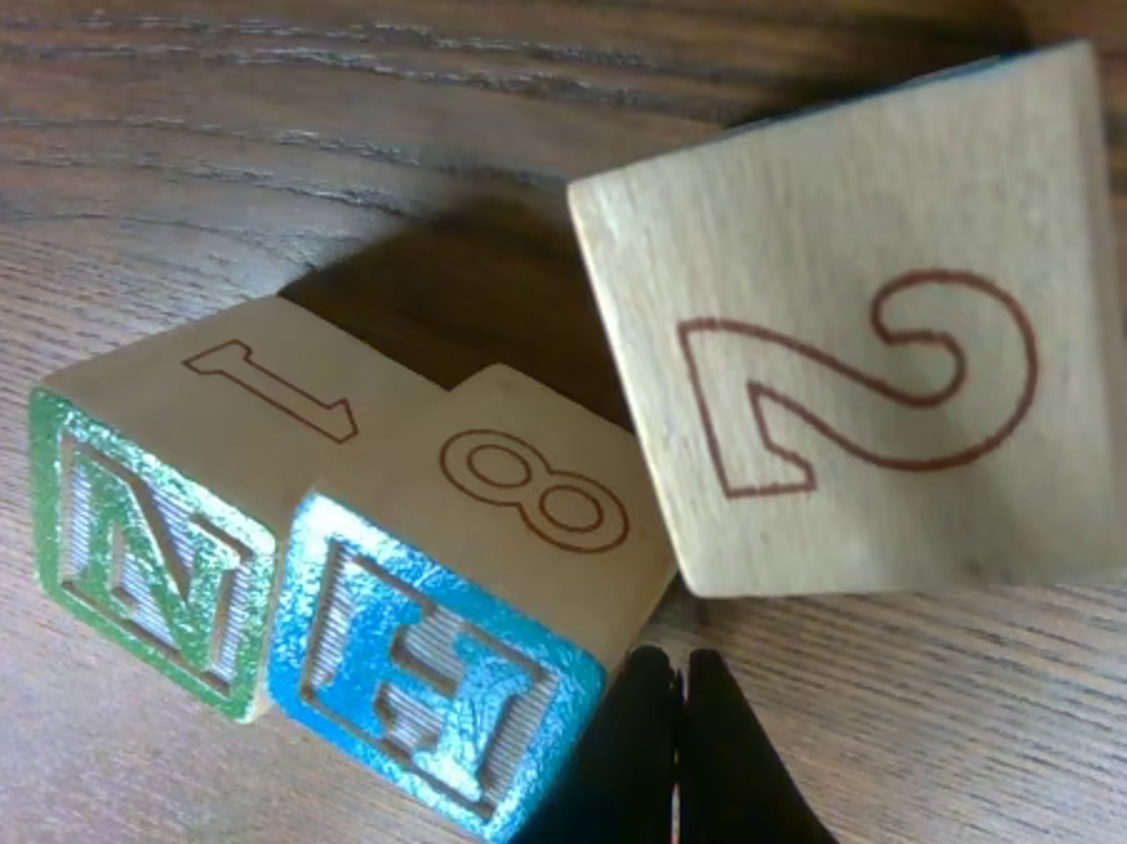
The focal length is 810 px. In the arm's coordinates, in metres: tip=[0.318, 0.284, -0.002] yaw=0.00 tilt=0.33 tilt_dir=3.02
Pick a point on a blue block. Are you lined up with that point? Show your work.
Blue block: at (421, 672)
Spot straight below the gripper: (687, 655)
Offset right in the image ~ -0.014 m
Offset up in the image ~ 0.018 m (measured in the arm's xy plane; from this camera angle, the point appears below the landing spot)
Image right, in the arm's axes = (cos(yaw), sin(yaw)) = (cos(0.00), sin(0.00)) = (1.000, 0.000)
Image up, in the arm's axes = (-sin(yaw), cos(yaw)) = (0.000, 1.000)
Move = offset right * image right + offset up * image up = -0.014 * (1.000, 0.000) + 0.018 * (0.000, 1.000) = (-0.014, 0.018) m
Goal = tip + move = (0.318, 0.284) + (-0.014, 0.018) = (0.304, 0.302) m
Distance to move = sqrt((-0.014)**2 + 0.018**2) = 0.023 m
Lined up (within 0.02 m)? 0.023 >= 0.02, so no
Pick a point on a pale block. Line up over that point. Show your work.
Pale block: at (855, 273)
Spot straight below the gripper: (687, 655)
Offset right in the image ~ 0.019 m
Offset up in the image ~ 0.055 m
Image right, in the arm's axes = (cos(yaw), sin(yaw)) = (cos(0.00), sin(0.00)) = (1.000, 0.000)
Image up, in the arm's axes = (-sin(yaw), cos(yaw)) = (0.000, 1.000)
Move = offset right * image right + offset up * image up = 0.019 * (1.000, 0.000) + 0.055 * (0.000, 1.000) = (0.019, 0.055) m
Goal = tip + move = (0.318, 0.284) + (0.019, 0.055) = (0.337, 0.339) m
Distance to move = sqrt(0.019**2 + 0.055**2) = 0.058 m
Already lined up (within 0.02 m)? 0.058 >= 0.02, so no
